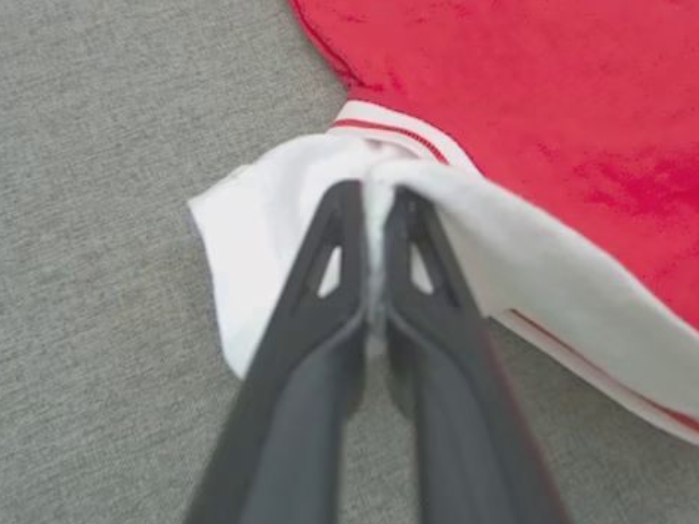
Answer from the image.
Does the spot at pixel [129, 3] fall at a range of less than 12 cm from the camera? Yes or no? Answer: No.
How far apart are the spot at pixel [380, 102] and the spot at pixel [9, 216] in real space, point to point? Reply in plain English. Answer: About 11.3 cm.
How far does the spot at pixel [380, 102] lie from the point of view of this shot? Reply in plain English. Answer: About 21.8 cm.
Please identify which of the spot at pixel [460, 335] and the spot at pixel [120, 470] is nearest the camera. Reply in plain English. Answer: The spot at pixel [460, 335].
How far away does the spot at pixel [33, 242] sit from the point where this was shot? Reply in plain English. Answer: The camera is 20.2 cm from the spot at pixel [33, 242].
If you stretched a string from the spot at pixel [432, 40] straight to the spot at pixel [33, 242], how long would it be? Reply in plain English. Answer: Roughly 13.6 cm in a straight line.
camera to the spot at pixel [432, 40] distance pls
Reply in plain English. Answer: I'd say 22.8 cm.
